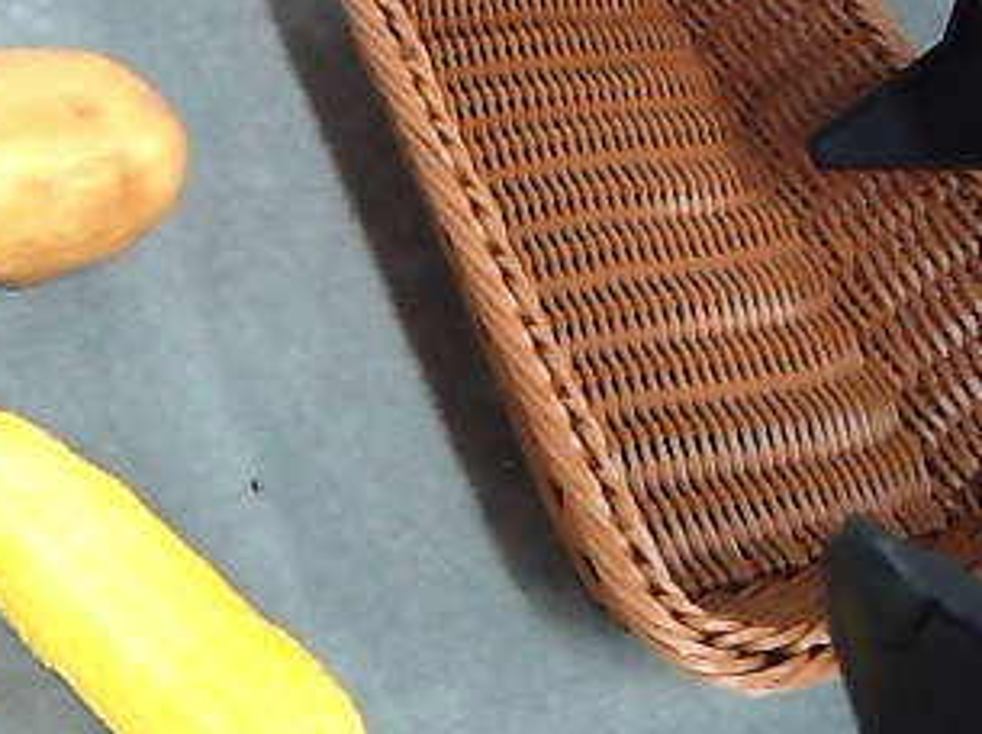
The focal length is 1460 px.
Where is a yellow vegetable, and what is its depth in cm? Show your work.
Position in the image: (210, 696)
Endpoints: (75, 689), (212, 567)
Apparent size = √((212 - 75)² + (689 - 567)²) = 183 px
Real size ≈ 4.0 cm
Depth = focal length × real size / apparent size = 1460 × 4.0 / 183 = 31.9 cm
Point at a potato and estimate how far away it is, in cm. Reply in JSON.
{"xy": [11, 165], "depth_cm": 36.6}
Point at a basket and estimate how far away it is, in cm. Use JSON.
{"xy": [613, 11], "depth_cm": 53.9}
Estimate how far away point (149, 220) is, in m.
0.399
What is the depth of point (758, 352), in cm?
46.6
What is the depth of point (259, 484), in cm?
39.6
